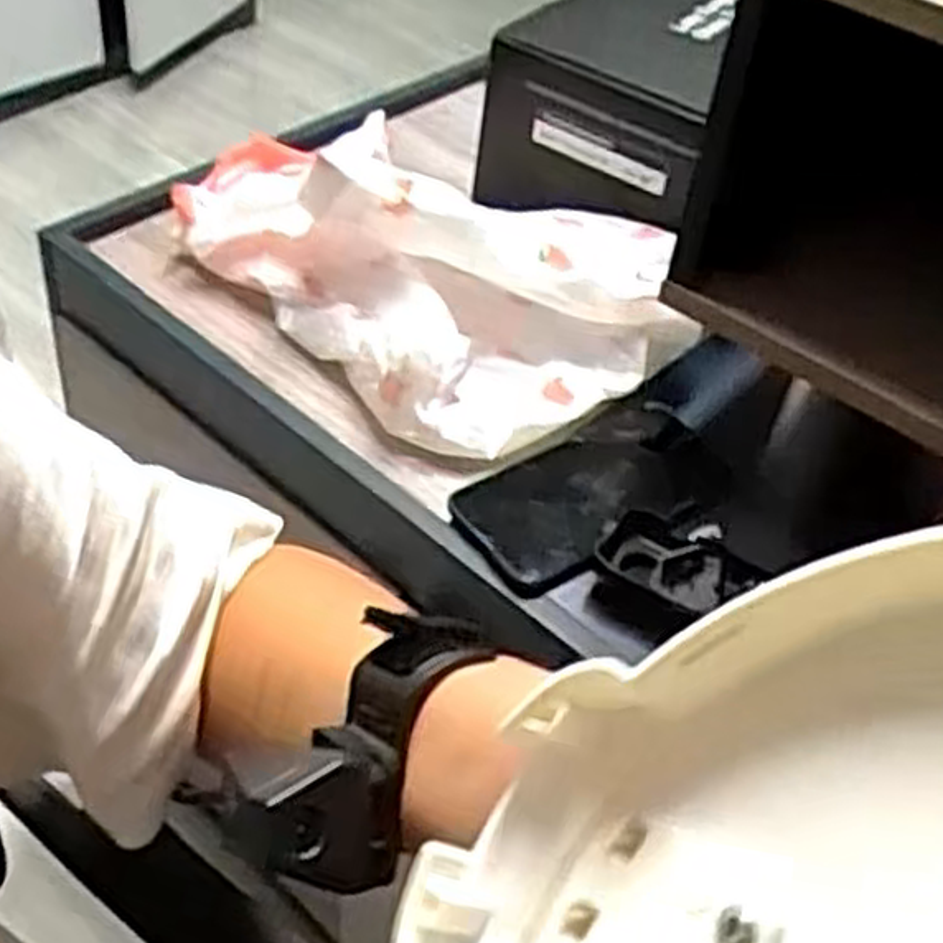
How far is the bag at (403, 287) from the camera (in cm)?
78.3
